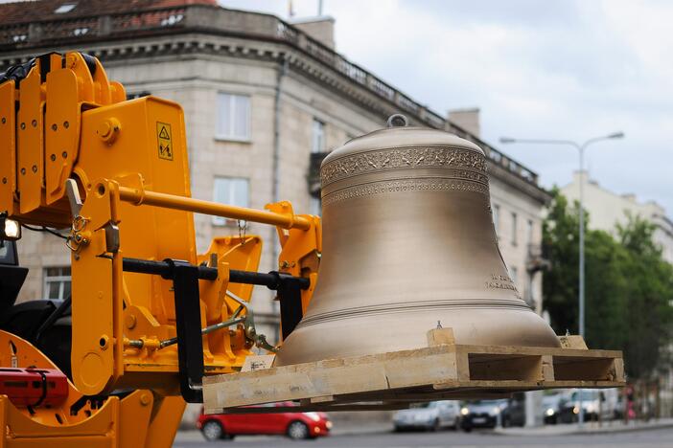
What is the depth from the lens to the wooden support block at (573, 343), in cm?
645.3
